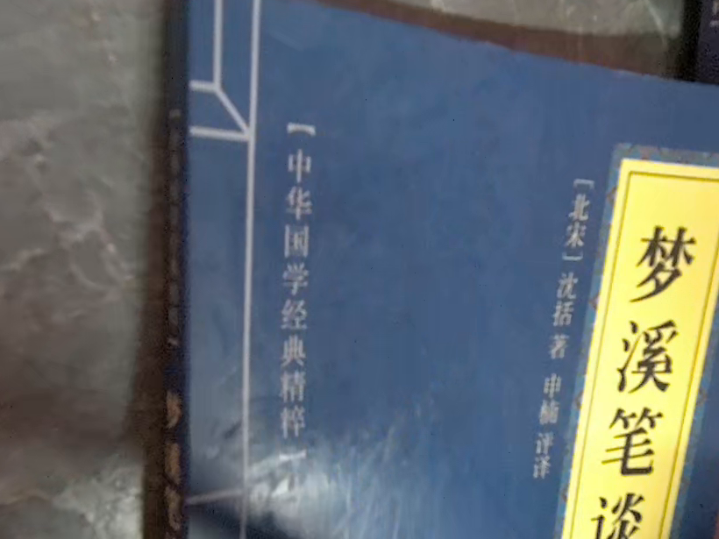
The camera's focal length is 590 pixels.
> Looking at this photo, is the spot at (433, 536) farther from the camera than the spot at (257, 513)? Reply YES or NO.
YES
> How much distance separates the camera from the spot at (83, 75)? [millimetres] Digits only.
78
> Along the viewing direction, how far away is the spot at (679, 107)? [millimetres] Digits only.
127
> Measure the straight-line distance from the spot at (338, 477) to the spot at (83, 75). [millimetres] Digits only.
69
